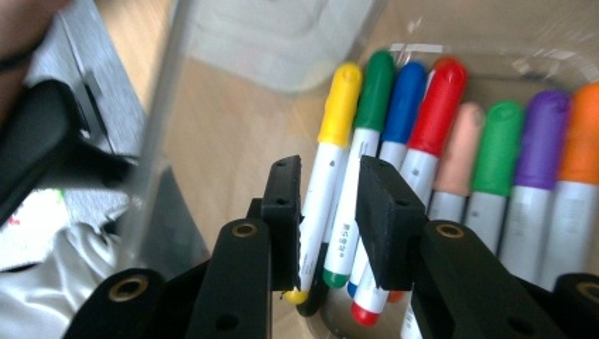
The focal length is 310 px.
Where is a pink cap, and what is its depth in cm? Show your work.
Pixel: (457, 165)
Endpoints: (451, 192), (469, 103)
Span in pixels = sqrt((469 - 451)**2 + (192 - 103)**2) = 91 px
True span ~ 4.6 cm
Depth = focal length * true span / span in pixels = 310 * 4.6 / 91 = 15.7 cm
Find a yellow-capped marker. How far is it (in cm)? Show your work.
Pixel: (344, 95)
Endpoints: (298, 302), (350, 62)
Span in pixels = sqrt((350 - 298)**2 + (302 - 62)**2) = 246 px
True span ~ 13.6 cm
Depth = focal length * true span / span in pixels = 310 * 13.6 / 246 = 17.1 cm
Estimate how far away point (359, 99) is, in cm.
17.5
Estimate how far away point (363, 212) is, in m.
0.098
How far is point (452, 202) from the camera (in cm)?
15.5
